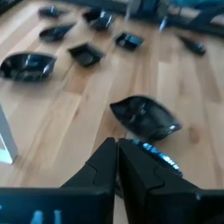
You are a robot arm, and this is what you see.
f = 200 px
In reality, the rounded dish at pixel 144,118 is 87 millimeters wide.
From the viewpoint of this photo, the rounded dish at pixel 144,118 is 308 millimeters away.
